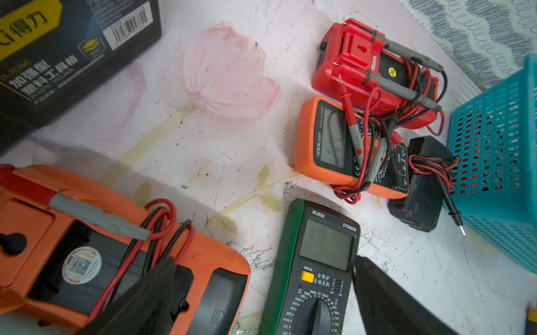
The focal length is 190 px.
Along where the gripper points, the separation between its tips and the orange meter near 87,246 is 2.1 cm.
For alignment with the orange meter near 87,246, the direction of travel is left.
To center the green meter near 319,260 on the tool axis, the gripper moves 5.5 cm right and 8.3 cm down.
